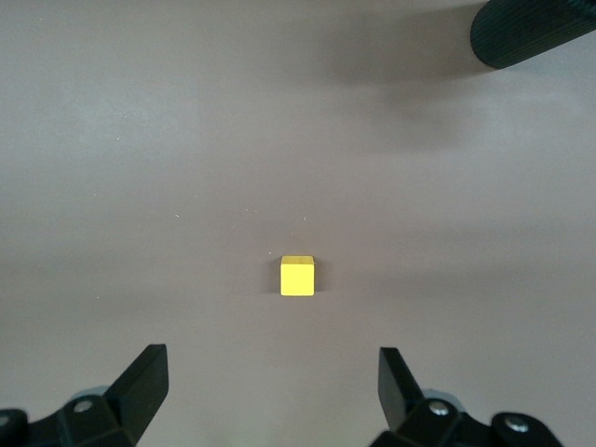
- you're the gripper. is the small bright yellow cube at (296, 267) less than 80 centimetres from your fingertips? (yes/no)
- Yes.
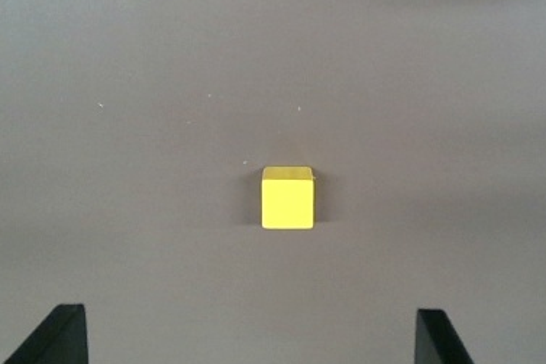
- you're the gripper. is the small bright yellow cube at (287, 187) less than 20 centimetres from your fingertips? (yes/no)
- No.
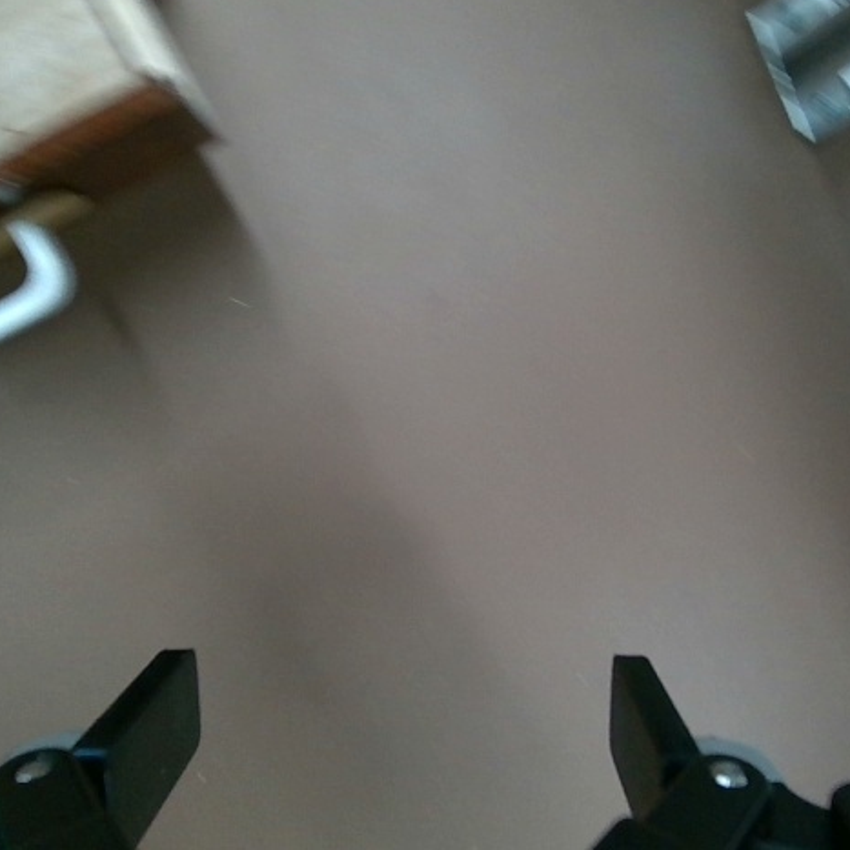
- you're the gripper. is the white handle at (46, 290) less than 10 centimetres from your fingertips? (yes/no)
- No.
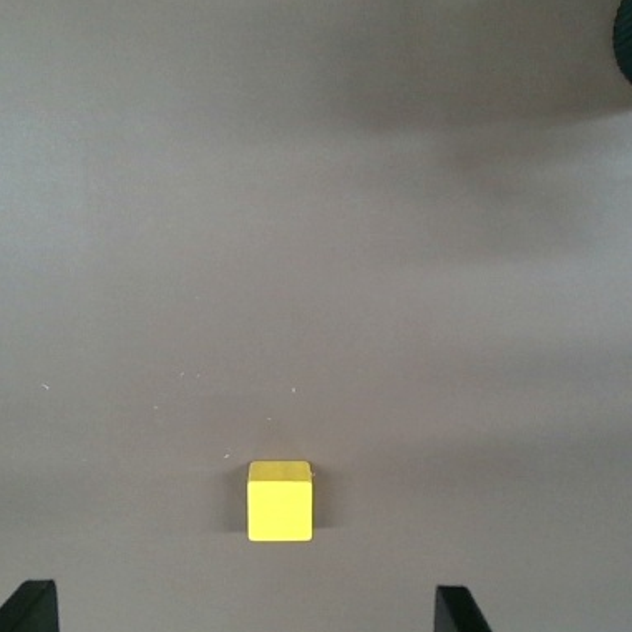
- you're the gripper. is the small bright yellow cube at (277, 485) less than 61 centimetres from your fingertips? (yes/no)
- Yes.
